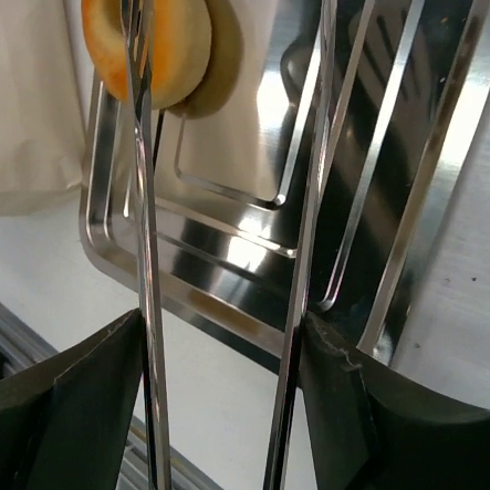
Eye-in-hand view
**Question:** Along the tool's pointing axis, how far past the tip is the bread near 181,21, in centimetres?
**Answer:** The approach-axis offset between the TCP and the bread near 181,21 is 17.2 cm.

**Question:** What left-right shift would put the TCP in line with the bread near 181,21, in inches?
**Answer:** The lateral shift required before the jaws line up with the bread near 181,21 is 1.1 in to the left.

